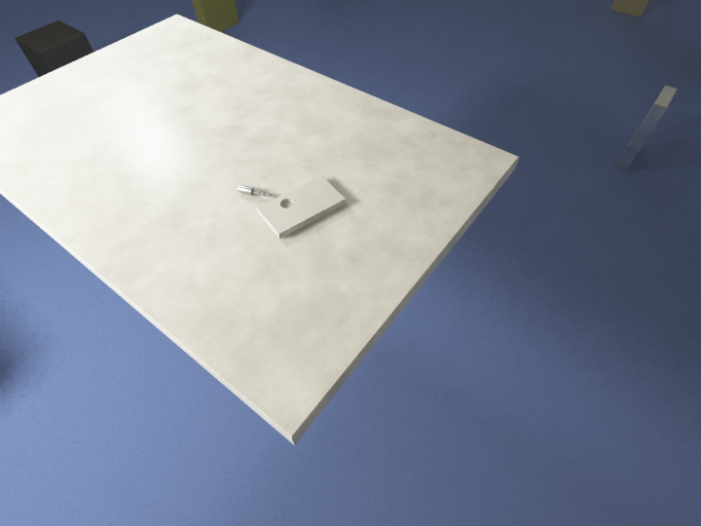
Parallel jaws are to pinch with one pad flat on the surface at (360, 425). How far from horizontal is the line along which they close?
90 deg

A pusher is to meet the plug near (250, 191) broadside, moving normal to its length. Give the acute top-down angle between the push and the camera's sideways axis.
72 deg

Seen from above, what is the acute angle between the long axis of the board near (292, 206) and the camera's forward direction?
54 deg

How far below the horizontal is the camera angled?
53 deg

